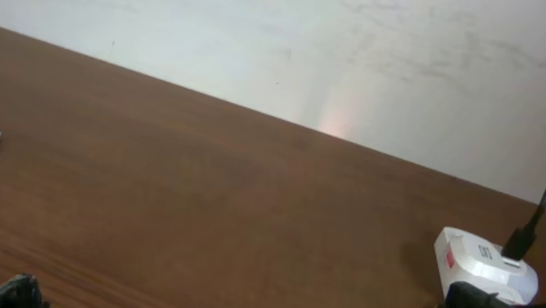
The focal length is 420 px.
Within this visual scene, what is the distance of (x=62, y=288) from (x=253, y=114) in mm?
392

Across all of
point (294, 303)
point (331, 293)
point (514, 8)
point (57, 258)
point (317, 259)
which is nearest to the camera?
point (57, 258)

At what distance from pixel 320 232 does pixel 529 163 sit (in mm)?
362

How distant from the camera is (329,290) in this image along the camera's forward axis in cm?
35.5

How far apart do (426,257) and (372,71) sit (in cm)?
26.4

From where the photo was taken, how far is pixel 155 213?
37.6 centimetres

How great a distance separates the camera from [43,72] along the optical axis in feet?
1.830

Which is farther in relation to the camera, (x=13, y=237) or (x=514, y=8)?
(x=514, y=8)

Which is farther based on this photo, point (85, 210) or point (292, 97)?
point (292, 97)

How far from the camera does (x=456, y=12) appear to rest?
533mm

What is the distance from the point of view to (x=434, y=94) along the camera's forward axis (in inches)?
22.89

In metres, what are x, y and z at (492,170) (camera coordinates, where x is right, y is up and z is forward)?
(0.311, -0.023, 0.614)

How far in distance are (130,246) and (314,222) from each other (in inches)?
7.34

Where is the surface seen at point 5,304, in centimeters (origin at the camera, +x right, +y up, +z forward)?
(-5.2, -2.9, 7.7)

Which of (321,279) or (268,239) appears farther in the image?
(268,239)

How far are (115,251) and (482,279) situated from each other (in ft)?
0.958

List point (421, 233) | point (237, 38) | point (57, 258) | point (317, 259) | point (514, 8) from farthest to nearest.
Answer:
point (237, 38), point (514, 8), point (421, 233), point (317, 259), point (57, 258)

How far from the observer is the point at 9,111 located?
0.453m

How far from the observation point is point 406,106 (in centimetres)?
59.6

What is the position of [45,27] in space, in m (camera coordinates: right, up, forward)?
(-0.367, 0.204, 0.644)

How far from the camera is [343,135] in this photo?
632mm

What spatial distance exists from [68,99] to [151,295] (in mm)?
323

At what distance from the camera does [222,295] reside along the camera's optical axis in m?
0.318
